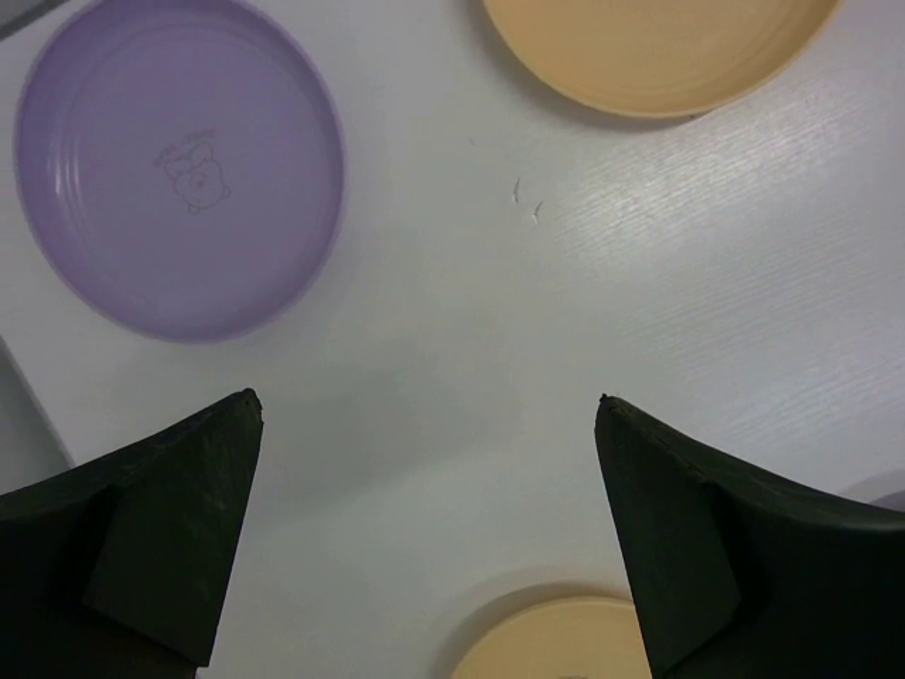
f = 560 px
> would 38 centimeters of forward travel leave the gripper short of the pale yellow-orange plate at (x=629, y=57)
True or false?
false
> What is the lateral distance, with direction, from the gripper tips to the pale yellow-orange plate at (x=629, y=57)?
right by 10.4 centimeters
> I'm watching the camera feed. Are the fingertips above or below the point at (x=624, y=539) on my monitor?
above
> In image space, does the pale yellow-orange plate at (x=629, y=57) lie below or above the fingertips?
above
